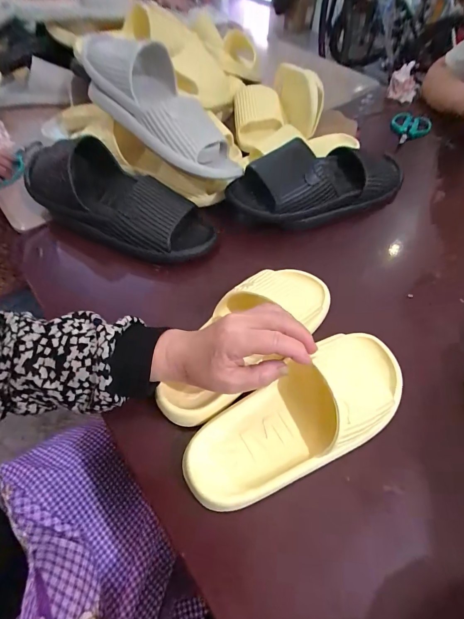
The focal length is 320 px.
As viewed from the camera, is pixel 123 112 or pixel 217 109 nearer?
pixel 123 112

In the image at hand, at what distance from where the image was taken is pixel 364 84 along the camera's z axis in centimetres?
98.7

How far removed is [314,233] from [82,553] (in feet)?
1.850

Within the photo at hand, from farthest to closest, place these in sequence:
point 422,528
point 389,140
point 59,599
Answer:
point 389,140, point 59,599, point 422,528

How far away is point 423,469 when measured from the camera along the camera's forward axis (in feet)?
1.067

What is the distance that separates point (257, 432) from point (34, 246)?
42.3 cm

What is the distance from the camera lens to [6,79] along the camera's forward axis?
764 mm

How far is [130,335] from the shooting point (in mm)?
363

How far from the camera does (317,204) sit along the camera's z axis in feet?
1.665

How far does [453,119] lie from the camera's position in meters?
0.708

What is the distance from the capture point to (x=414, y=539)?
296mm

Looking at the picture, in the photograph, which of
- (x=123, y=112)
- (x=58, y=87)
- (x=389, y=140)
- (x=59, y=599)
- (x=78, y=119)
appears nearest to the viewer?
(x=59, y=599)

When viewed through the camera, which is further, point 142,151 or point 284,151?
point 142,151

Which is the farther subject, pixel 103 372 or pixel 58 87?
pixel 58 87

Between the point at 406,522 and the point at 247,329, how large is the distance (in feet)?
0.775

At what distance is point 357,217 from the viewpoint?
551mm

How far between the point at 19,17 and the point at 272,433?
0.996 meters

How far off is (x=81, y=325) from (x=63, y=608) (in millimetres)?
303

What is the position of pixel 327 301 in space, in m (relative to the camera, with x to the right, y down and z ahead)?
(0.123, -0.010, 0.419)

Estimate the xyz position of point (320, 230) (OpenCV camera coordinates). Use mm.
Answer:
(152, -135, 555)

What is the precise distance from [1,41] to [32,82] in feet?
0.452

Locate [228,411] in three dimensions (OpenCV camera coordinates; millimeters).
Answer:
(-4, 104, 332)

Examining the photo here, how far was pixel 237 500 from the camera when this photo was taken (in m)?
0.284
